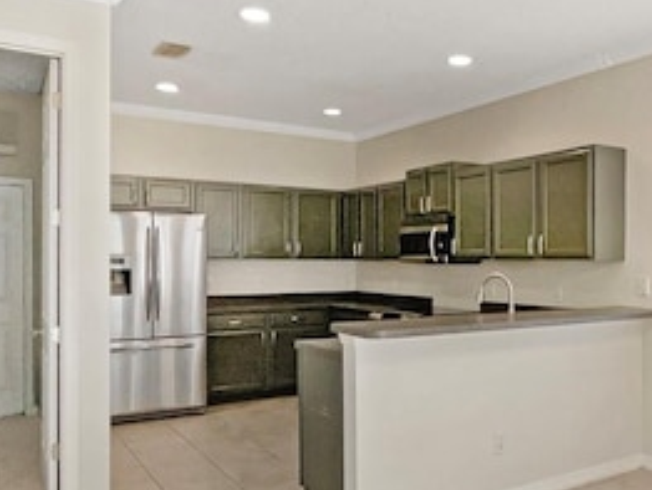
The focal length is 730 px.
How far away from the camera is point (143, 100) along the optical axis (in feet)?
22.8

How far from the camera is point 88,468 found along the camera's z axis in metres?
3.97

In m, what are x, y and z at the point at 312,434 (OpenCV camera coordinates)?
(-0.06, 1.03, 3.89)

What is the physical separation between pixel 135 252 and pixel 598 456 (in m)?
4.07

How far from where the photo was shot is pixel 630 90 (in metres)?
4.66

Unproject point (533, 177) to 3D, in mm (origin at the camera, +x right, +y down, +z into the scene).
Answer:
(1483, -470, 5075)

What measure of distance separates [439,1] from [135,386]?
4035mm

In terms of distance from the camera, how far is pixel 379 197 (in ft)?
24.1

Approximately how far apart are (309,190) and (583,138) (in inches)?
133

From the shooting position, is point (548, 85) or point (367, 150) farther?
point (367, 150)

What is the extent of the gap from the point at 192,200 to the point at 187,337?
1.32 m

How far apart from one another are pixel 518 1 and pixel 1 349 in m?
5.13

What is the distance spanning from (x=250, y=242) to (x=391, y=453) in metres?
4.18

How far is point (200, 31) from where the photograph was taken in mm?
4881

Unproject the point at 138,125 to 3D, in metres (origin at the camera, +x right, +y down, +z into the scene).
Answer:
(-1.62, -1.02, 7.24)

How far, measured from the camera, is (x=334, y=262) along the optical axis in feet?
27.1

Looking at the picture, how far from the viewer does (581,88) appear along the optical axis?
16.7 ft

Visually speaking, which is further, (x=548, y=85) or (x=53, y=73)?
(x=548, y=85)

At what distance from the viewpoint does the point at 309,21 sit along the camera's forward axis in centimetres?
458

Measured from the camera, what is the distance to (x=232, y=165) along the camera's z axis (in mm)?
7620

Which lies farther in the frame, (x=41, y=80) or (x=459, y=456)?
(x=41, y=80)

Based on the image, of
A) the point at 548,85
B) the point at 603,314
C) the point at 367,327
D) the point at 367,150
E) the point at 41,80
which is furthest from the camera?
the point at 367,150

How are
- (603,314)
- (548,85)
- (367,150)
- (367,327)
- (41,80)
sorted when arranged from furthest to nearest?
(367,150) > (41,80) > (548,85) > (603,314) > (367,327)
